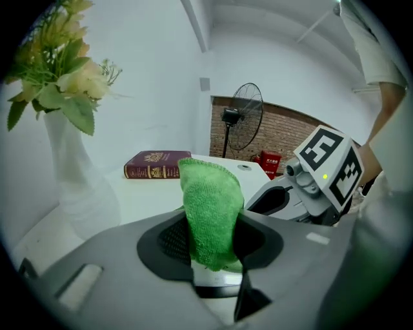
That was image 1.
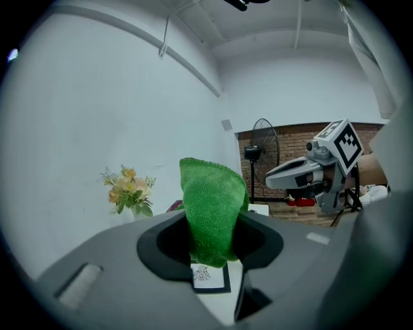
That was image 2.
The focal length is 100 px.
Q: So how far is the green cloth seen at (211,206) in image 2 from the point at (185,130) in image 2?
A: The distance is about 84.6 cm.
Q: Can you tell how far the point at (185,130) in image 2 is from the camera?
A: I'd estimate 82.3 cm.
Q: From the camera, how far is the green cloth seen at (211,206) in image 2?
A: It's roughly 6.7 cm from the lens.
